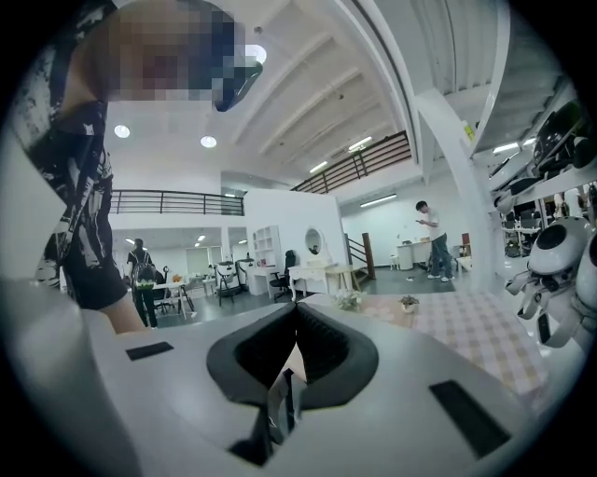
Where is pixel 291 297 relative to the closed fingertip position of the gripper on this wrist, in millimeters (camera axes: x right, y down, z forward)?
(-147, 1381, 3008)

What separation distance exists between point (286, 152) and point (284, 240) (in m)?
5.22

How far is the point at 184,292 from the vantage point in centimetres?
253.9

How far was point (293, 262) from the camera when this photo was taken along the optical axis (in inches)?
132.60

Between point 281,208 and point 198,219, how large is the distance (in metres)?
3.09

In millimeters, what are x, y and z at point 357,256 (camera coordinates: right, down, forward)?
(1787, 619, 4014)

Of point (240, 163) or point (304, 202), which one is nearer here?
point (304, 202)

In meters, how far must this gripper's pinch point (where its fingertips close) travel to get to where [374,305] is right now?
0.77

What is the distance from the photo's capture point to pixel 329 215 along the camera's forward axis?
2.73 metres

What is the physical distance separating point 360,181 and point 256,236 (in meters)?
3.49

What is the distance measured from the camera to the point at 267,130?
517.3 centimetres

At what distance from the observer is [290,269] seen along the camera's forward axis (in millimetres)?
3007

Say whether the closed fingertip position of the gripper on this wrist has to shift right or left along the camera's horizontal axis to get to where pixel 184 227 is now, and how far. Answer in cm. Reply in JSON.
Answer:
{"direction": "left", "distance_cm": 383.8}

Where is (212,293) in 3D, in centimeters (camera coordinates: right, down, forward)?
(-301.0, 203.4, 429.6)

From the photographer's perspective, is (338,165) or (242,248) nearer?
(338,165)

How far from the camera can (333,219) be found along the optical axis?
2669 millimetres

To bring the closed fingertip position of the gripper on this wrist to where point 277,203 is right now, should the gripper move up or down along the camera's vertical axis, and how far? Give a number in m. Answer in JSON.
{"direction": "up", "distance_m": 0.975}

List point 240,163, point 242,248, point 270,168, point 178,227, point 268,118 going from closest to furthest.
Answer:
point 178,227 → point 268,118 → point 240,163 → point 270,168 → point 242,248

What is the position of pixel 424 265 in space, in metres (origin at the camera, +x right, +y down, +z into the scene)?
(3.402, 0.805, 2.989)

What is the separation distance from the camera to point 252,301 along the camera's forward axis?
126.17 inches

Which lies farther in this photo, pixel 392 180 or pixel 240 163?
pixel 240 163

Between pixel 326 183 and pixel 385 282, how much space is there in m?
3.49

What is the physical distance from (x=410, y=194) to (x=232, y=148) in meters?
7.24

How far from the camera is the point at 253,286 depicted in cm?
381.0

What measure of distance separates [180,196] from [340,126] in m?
6.93

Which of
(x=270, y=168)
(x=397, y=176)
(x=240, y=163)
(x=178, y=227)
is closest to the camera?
(x=397, y=176)

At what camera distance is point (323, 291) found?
9.531 ft
